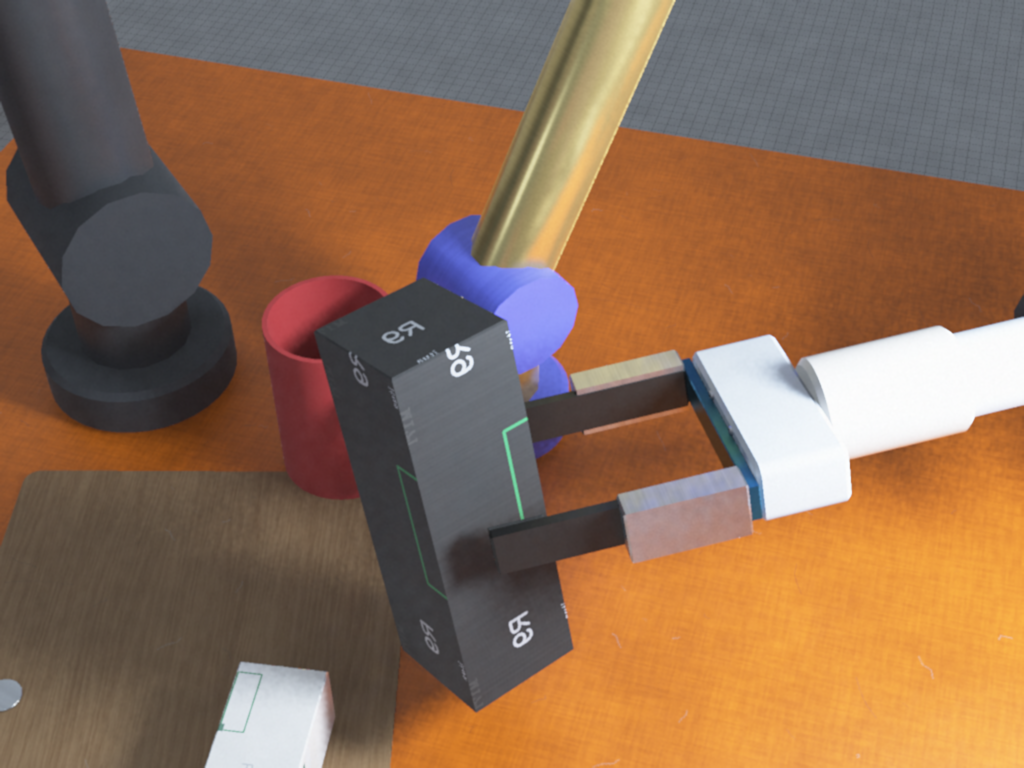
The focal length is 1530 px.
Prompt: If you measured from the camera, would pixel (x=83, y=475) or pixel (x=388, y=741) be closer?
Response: Pixel (x=388, y=741).

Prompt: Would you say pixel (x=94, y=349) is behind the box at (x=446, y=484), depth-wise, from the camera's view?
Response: yes

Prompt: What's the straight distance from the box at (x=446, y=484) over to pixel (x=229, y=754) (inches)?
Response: About 7.3 in, straight-line.

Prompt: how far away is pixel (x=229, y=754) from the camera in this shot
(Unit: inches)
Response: It's 29.7 in away.

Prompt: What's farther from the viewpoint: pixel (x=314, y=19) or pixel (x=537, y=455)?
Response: Pixel (x=314, y=19), I'd say.

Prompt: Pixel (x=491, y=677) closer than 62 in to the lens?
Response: yes

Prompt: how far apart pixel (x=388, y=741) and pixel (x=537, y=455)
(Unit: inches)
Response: roughly 8.7 in

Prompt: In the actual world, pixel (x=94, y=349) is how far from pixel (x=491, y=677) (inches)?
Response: That's roughly 14.5 in.

